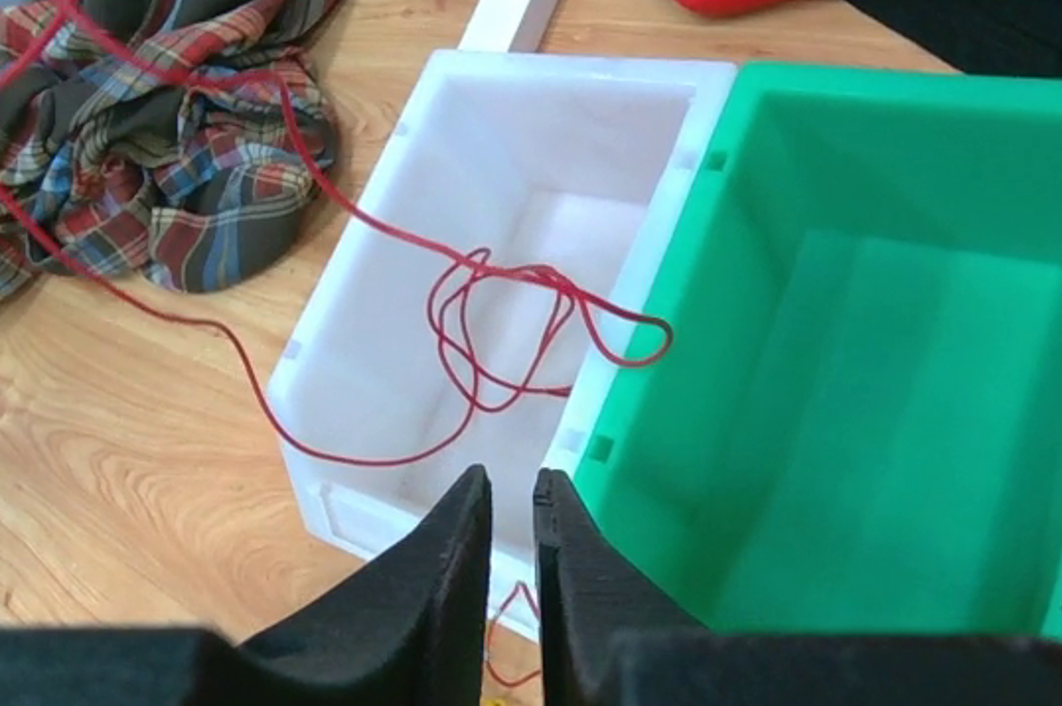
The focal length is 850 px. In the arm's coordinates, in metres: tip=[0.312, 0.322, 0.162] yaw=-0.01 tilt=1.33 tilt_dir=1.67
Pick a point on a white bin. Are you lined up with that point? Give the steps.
White bin: at (543, 148)
Going straight down, the gripper lands at: (723, 620)
Error right in the image: about -0.046 m
Error up in the image: about 0.175 m
Image right, in the arm's axes = (cos(yaw), sin(yaw)) = (cos(-0.01), sin(-0.01)) = (1.000, -0.010)
Image up, in the arm's axes = (-sin(yaw), cos(yaw)) = (0.010, 1.000)
Move = error right * image right + error up * image up = -0.046 * (1.000, -0.010) + 0.175 * (0.010, 1.000) = (-0.044, 0.175) m
Goal = tip + move = (0.312, 0.322) + (-0.044, 0.175) = (0.268, 0.497) m
Length of the move = sqrt((-0.044)^2 + 0.175^2) = 0.180 m
Lined up (within 0.02 m)? 0.180 >= 0.02, so no
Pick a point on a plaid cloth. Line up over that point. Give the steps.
Plaid cloth: at (154, 168)
Going straight down, the gripper lands at: (723, 620)
Error right in the image: about -0.275 m
Error up in the image: about 0.245 m
Image right, in the arm's axes = (cos(yaw), sin(yaw)) = (cos(-0.01), sin(-0.01)) = (1.000, -0.010)
Image up, in the arm's axes = (-sin(yaw), cos(yaw)) = (0.010, 1.000)
Move = error right * image right + error up * image up = -0.275 * (1.000, -0.010) + 0.245 * (0.010, 1.000) = (-0.273, 0.248) m
Goal = tip + move = (0.312, 0.322) + (-0.273, 0.248) = (0.039, 0.570) m
Length of the move = sqrt((-0.273)^2 + 0.248^2) = 0.369 m
Lined up already (within 0.02 m)? 0.369 >= 0.02, so no
